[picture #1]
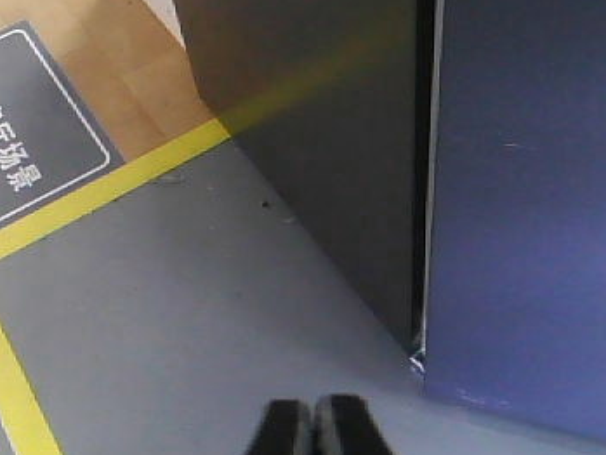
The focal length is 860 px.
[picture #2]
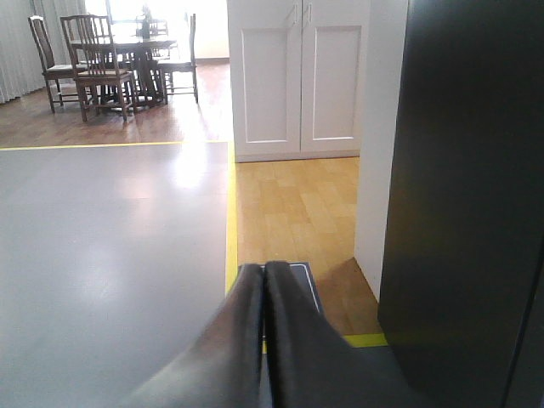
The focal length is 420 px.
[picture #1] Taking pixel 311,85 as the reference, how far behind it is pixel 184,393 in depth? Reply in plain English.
About 0.234m.
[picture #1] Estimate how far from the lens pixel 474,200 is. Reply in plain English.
0.712m.
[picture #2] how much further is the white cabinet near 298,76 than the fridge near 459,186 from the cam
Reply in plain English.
1.597m more distance.
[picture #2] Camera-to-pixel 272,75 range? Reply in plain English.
The depth is 2.386m.
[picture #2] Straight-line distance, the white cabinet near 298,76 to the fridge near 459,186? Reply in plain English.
It's about 1.732m.
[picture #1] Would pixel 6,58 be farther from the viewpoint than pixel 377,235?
yes
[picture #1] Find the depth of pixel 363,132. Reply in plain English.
0.810m.
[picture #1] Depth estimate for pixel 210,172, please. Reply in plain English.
Approximately 1.272m.
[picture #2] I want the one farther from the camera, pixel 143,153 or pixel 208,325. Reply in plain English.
Pixel 143,153 is the more distant one.
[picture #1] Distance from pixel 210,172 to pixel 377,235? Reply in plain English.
Straight line: 0.408m.
